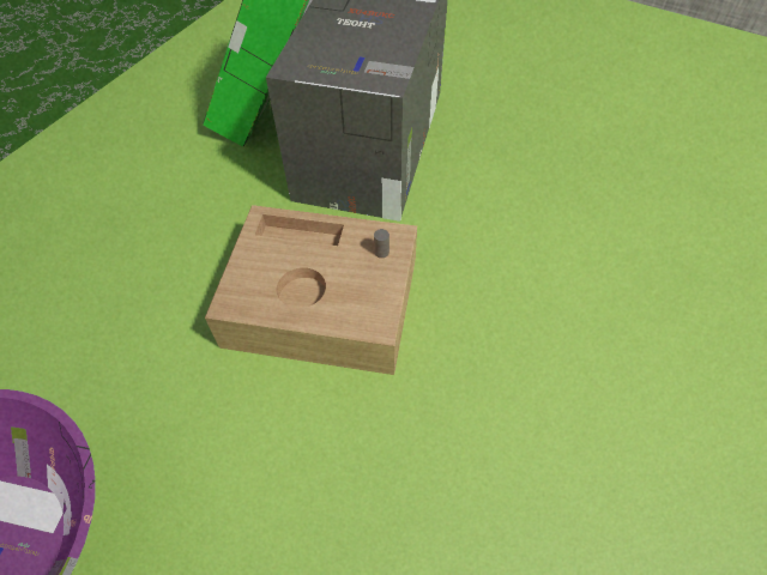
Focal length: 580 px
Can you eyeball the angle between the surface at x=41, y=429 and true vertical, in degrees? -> 33
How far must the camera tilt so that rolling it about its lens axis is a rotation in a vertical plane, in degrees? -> 55
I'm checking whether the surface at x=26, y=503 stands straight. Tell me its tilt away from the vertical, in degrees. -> 90
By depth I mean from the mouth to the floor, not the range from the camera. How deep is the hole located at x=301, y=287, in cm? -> 0.7
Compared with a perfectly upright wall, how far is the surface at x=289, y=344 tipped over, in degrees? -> 0
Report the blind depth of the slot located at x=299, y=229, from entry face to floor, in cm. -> 0.8
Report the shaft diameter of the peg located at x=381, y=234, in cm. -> 0.7
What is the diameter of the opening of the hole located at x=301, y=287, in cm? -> 2.1
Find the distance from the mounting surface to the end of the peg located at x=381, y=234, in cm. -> 1.2
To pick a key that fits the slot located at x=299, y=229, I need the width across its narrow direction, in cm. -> 1.3
